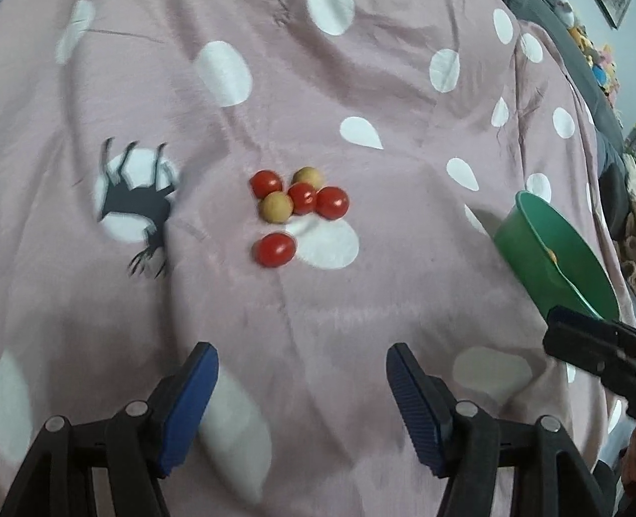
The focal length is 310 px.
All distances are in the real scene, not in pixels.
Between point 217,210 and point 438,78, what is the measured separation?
37.0 centimetres

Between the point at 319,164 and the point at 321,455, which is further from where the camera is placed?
the point at 319,164

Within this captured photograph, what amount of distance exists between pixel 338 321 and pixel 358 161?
195 mm

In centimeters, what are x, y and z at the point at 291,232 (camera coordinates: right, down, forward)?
(-2.2, -2.2, 25.6)

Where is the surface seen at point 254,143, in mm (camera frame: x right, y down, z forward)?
(-60, -111, 276)

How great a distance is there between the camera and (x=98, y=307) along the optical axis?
15.4cm

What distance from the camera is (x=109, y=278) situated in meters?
0.169

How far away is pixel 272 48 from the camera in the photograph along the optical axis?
0.284 metres

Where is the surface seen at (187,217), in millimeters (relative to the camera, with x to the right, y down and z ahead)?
(-83, -27, 183)

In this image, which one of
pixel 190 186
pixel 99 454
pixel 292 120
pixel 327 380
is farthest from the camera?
pixel 292 120

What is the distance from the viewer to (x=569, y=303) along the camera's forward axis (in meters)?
0.208

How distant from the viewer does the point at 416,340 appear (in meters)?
0.219

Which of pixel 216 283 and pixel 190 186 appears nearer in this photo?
pixel 216 283

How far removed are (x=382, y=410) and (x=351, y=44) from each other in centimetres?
37.3

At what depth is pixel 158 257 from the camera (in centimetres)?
19.1

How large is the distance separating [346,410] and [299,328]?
2.49 inches

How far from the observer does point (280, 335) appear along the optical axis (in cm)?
18.9

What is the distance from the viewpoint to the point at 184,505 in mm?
101

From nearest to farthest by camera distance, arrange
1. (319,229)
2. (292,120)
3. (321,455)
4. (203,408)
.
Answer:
(203,408)
(321,455)
(319,229)
(292,120)

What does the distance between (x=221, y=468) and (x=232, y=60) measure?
324 millimetres

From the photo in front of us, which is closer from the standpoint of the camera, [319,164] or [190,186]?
[190,186]

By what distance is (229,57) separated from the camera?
9.70 inches

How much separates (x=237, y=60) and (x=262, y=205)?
0.160 m
